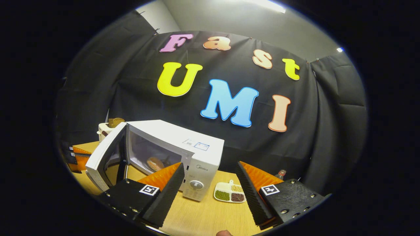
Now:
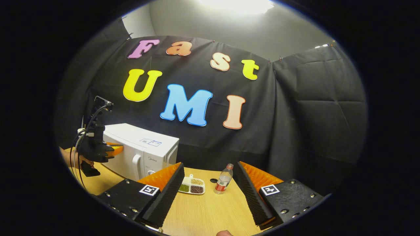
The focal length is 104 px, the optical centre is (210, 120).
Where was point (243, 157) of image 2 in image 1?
[285, 162]
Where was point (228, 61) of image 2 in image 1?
[270, 59]
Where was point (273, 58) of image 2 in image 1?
[310, 59]
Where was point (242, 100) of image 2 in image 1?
[288, 101]
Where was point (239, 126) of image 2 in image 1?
[284, 128]
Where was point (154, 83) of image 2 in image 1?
[193, 77]
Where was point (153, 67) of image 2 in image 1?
[191, 61]
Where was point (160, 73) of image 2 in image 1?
[200, 67]
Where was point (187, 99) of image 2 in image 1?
[232, 97]
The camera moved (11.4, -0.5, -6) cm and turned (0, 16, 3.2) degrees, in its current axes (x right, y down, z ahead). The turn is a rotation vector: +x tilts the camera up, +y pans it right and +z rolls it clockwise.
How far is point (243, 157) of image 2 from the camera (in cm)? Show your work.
Same point in image 1: (285, 162)
Lens distortion: too large to triangulate
Depth by eye ~ 77.6 cm
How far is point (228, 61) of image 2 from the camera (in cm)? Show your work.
Same point in image 1: (270, 59)
Lens distortion: too large to triangulate
Depth by eye ~ 81.3 cm
